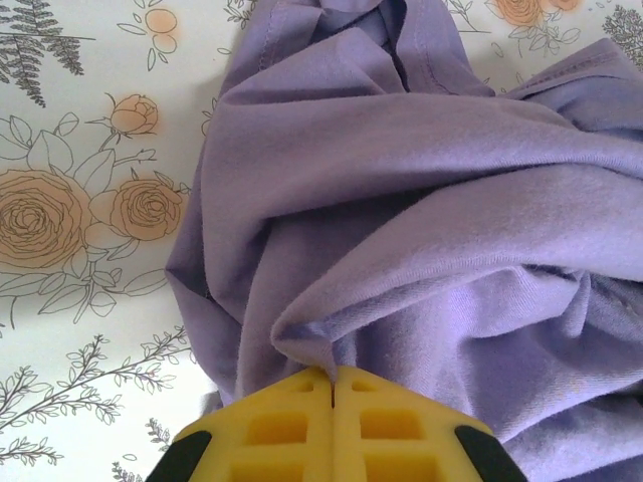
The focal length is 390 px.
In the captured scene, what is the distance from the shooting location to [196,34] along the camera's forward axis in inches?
6.86

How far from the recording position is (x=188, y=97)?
0.17 meters

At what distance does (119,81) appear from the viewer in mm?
162

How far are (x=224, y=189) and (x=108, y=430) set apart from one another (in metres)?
0.11

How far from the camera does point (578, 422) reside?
0.14 metres

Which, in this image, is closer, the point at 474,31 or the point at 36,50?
the point at 36,50

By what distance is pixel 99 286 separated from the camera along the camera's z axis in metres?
0.15

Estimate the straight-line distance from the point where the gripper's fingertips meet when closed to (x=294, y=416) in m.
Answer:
0.02

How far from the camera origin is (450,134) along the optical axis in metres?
0.10

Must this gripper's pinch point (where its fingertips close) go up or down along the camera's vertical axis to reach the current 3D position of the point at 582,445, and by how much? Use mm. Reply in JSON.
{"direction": "down", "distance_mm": 36}

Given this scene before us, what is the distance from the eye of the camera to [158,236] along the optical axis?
164 millimetres

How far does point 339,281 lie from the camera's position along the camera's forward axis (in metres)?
0.09

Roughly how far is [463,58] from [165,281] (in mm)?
182

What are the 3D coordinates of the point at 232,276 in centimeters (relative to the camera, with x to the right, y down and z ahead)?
(-3.4, 1.3, 14.5)

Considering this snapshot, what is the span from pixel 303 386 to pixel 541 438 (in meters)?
0.10

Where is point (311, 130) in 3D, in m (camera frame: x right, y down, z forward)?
(-0.005, -0.039, 0.135)

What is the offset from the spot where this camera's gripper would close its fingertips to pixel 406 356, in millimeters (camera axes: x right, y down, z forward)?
(21, -2, 14)

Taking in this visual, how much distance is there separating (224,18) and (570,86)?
0.496 ft

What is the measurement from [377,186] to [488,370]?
6.9 centimetres

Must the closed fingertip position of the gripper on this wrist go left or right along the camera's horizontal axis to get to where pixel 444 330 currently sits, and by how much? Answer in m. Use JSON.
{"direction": "right", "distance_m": 0.033}

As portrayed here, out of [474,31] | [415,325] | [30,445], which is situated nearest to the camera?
[415,325]

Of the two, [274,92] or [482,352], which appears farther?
[274,92]

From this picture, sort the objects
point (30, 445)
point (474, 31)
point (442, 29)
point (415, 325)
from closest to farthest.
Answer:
1. point (415, 325)
2. point (30, 445)
3. point (442, 29)
4. point (474, 31)

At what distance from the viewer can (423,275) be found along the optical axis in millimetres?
88

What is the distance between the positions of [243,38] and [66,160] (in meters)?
0.09

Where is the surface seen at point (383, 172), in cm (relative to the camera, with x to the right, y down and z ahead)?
(1.6, -1.9, 10.6)

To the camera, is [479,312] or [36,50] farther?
[36,50]
